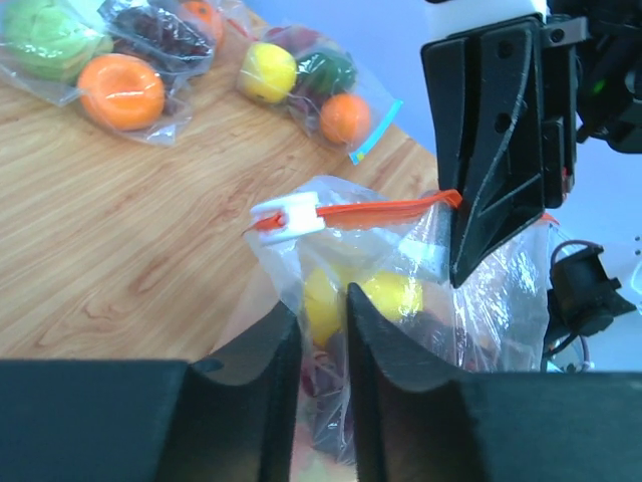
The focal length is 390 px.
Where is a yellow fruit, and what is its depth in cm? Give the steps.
Position in the image: (268, 70)
Edge pixels: (259, 101), (277, 46)
Apparent size = sqrt((277 - 259)^2 + (101 - 46)^2) = 58 px
Real size ≈ 7.6 cm
Distance from the camera = focal length * real size / apparent size = 390 * 7.6 / 58 = 51.1 cm
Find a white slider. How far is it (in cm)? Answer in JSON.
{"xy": [297, 208], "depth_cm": 14.3}
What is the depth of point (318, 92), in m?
0.56
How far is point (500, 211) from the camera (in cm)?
21.0
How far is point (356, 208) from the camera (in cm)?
15.8
